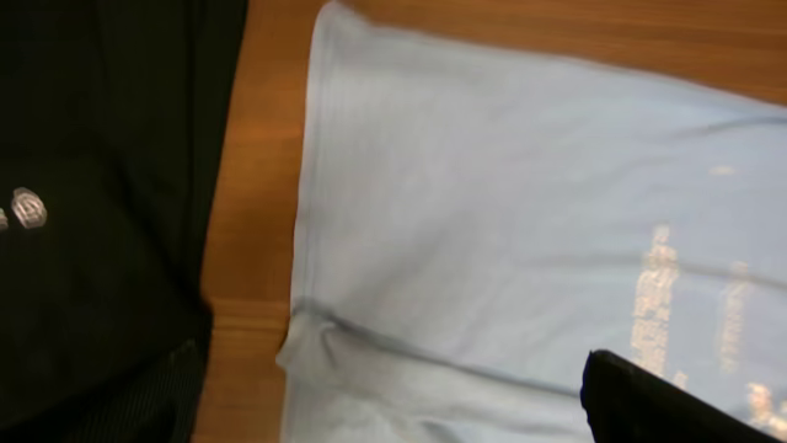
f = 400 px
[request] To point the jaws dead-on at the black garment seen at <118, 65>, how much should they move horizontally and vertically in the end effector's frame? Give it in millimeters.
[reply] 178 left, 51 up
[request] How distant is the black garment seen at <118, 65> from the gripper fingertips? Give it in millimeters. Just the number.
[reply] 275
